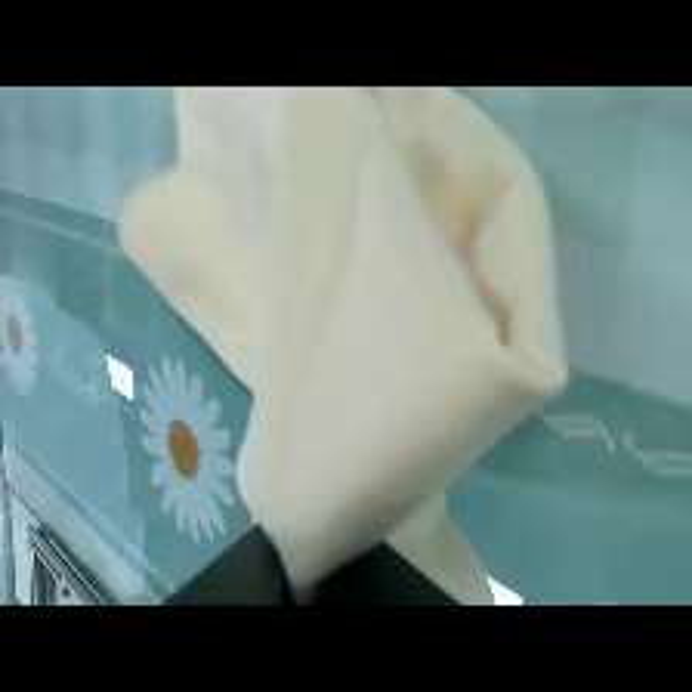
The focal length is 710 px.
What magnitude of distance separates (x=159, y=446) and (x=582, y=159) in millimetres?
364

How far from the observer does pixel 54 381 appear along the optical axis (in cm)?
65.7

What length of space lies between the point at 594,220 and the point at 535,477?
0.308 feet

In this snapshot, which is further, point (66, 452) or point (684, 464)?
point (66, 452)

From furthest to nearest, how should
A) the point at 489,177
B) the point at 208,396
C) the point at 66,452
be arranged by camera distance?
the point at 66,452 → the point at 208,396 → the point at 489,177

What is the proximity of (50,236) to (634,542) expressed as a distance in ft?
1.686

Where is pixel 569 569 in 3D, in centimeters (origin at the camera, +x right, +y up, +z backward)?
(9.8, -6.7, -25.7)

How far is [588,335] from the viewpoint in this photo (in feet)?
0.762

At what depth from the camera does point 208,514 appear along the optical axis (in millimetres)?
470

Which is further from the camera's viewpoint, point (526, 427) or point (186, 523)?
point (186, 523)

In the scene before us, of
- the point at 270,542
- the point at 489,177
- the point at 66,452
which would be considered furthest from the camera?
the point at 66,452

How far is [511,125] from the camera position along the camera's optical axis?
238mm

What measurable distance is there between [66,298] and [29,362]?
0.141 m

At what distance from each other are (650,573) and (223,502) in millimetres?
272

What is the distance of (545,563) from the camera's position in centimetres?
26.4

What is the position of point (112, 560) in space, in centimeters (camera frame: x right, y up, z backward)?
(-16.5, -15.5, -62.3)

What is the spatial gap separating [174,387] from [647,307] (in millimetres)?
322

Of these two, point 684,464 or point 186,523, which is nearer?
point 684,464

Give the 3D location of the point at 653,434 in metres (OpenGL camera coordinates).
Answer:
(0.111, -0.016, -0.223)

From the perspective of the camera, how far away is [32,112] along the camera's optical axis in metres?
0.577

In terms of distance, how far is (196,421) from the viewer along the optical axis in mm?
460

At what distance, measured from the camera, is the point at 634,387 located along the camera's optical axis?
0.224 metres

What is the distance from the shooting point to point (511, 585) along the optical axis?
27.8cm
